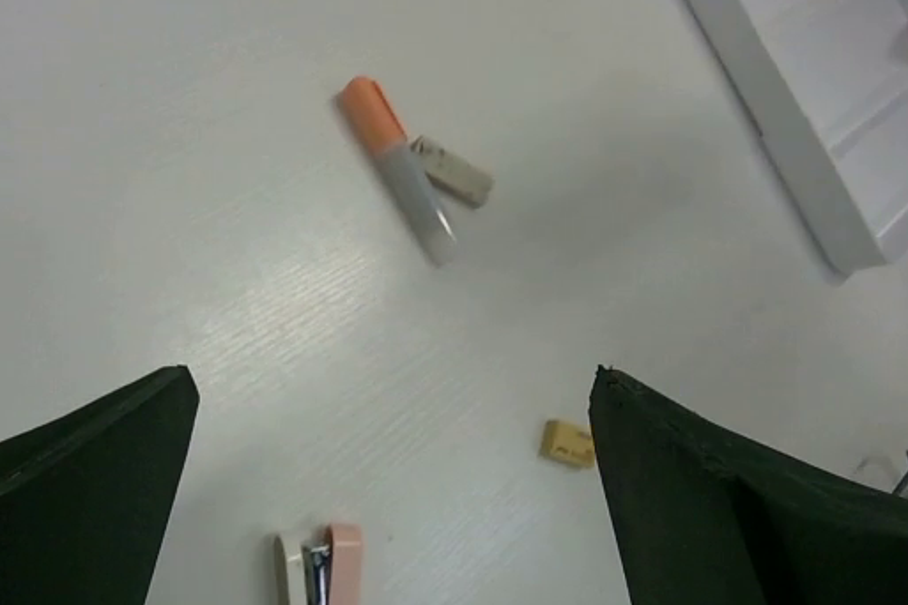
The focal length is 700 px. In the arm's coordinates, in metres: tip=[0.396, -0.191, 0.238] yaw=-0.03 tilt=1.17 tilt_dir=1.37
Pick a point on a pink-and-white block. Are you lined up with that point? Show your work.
Pink-and-white block: at (319, 593)
Going straight down, the gripper lands at: (237, 442)
Error right in the image ≈ 0.040 m
Error up in the image ≈ -0.072 m
Image right, in the arm's axes = (cos(yaw), sin(yaw)) = (cos(-0.03), sin(-0.03)) = (1.000, -0.030)
Image up, in the arm's axes = (-sin(yaw), cos(yaw)) = (0.030, 1.000)
Move = error right * image right + error up * image up = 0.040 * (1.000, -0.030) + (-0.072) * (0.030, 1.000) = (0.038, -0.073) m
Goal = tip + move = (0.396, -0.191) + (0.038, -0.073) = (0.434, -0.264) m
Distance to move = sqrt(0.038^2 + (-0.073)^2) = 0.082 m
Lined up (within 0.02 m)? 0.082 >= 0.02, so no
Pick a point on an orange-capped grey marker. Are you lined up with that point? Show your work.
Orange-capped grey marker: at (397, 167)
Going straight down, the gripper lands at: (237, 442)
Error right in the image ≈ 0.076 m
Error up in the image ≈ 0.154 m
Image right, in the arm's axes = (cos(yaw), sin(yaw)) = (cos(-0.03), sin(-0.03)) = (1.000, -0.030)
Image up, in the arm's axes = (-sin(yaw), cos(yaw)) = (0.030, 1.000)
Move = error right * image right + error up * image up = 0.076 * (1.000, -0.030) + 0.154 * (0.030, 1.000) = (0.081, 0.152) m
Goal = tip + move = (0.396, -0.191) + (0.081, 0.152) = (0.477, -0.039) m
Distance to move = sqrt(0.081^2 + 0.152^2) = 0.172 m
Lined up (within 0.02 m)? 0.172 >= 0.02, so no
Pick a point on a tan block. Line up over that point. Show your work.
Tan block: at (565, 441)
Going straight down, the gripper lands at: (237, 442)
Error right in the image ≈ 0.191 m
Error up in the image ≈ 0.004 m
Image right, in the arm's axes = (cos(yaw), sin(yaw)) = (cos(-0.03), sin(-0.03)) = (1.000, -0.030)
Image up, in the arm's axes = (-sin(yaw), cos(yaw)) = (0.030, 1.000)
Move = error right * image right + error up * image up = 0.191 * (1.000, -0.030) + 0.004 * (0.030, 1.000) = (0.191, -0.002) m
Goal = tip + move = (0.396, -0.191) + (0.191, -0.002) = (0.587, -0.193) m
Distance to move = sqrt(0.191^2 + (-0.002)^2) = 0.191 m
Lined up already (within 0.02 m)? 0.191 >= 0.02, so no
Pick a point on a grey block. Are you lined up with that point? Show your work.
Grey block: at (455, 172)
Going straight down, the gripper lands at: (237, 442)
Error right in the image ≈ 0.116 m
Error up in the image ≈ 0.160 m
Image right, in the arm's axes = (cos(yaw), sin(yaw)) = (cos(-0.03), sin(-0.03)) = (1.000, -0.030)
Image up, in the arm's axes = (-sin(yaw), cos(yaw)) = (0.030, 1.000)
Move = error right * image right + error up * image up = 0.116 * (1.000, -0.030) + 0.160 * (0.030, 1.000) = (0.121, 0.157) m
Goal = tip + move = (0.396, -0.191) + (0.121, 0.157) = (0.517, -0.034) m
Distance to move = sqrt(0.121^2 + 0.157^2) = 0.198 m
Lined up (within 0.02 m)? 0.198 >= 0.02, so no
